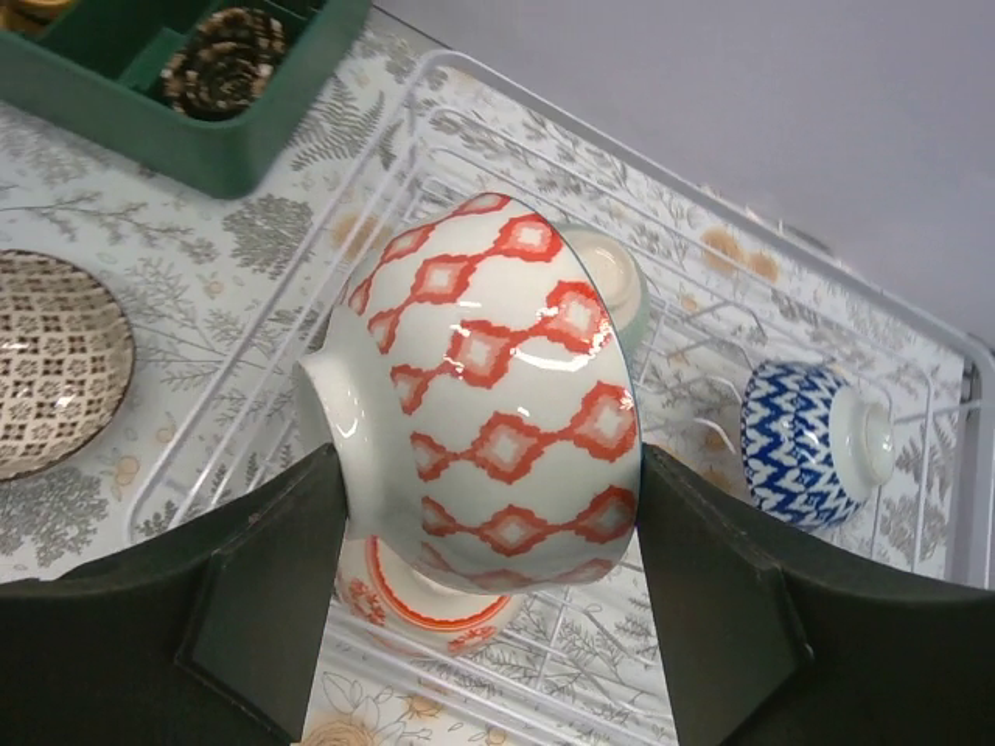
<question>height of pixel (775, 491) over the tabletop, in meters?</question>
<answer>0.077</answer>
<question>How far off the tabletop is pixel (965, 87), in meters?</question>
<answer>0.157</answer>
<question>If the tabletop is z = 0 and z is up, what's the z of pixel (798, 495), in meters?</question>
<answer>0.084</answer>
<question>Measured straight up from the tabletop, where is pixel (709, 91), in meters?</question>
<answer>0.066</answer>
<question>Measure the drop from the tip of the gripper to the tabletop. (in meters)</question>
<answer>0.232</answer>
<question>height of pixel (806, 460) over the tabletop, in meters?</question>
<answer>0.095</answer>
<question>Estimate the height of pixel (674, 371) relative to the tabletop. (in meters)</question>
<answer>0.000</answer>
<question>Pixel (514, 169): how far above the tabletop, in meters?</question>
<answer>0.000</answer>
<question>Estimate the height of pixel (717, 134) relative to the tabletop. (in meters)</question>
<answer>0.038</answer>
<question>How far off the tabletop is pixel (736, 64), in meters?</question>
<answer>0.095</answer>
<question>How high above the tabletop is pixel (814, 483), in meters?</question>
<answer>0.092</answer>
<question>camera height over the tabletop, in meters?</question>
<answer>0.374</answer>
